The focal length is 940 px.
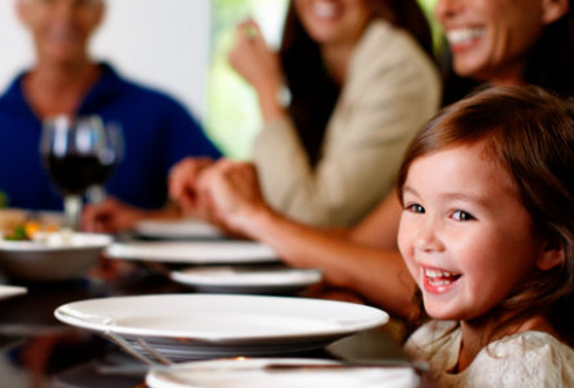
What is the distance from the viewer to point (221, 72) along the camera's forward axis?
5.27 m

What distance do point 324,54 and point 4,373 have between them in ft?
7.14

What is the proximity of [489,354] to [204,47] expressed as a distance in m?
4.43

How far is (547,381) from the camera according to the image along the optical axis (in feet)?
2.76

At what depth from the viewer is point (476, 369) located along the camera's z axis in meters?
0.90

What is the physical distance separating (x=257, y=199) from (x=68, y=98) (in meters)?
2.21

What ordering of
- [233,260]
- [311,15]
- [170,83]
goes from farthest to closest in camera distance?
[170,83]
[311,15]
[233,260]

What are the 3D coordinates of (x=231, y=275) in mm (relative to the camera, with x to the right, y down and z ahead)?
(-75, 109, 1258)

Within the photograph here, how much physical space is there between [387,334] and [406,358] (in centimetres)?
14

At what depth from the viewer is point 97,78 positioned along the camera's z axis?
391 centimetres

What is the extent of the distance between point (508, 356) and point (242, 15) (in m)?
4.47

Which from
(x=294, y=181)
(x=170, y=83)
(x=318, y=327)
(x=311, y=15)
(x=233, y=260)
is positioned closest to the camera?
(x=318, y=327)

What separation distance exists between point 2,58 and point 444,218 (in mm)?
4626

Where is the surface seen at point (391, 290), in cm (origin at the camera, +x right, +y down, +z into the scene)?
(17, 15, 151)

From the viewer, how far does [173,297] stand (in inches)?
36.9

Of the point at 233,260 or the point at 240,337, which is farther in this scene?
the point at 233,260

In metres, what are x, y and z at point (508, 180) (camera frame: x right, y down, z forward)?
(0.24, -0.02, 1.05)

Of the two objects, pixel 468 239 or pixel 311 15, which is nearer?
pixel 468 239

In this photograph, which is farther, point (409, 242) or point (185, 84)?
point (185, 84)

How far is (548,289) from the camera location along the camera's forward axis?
3.48 ft

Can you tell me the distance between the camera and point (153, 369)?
2.01ft

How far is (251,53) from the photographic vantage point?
254 centimetres

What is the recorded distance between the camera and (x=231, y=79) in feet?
17.3
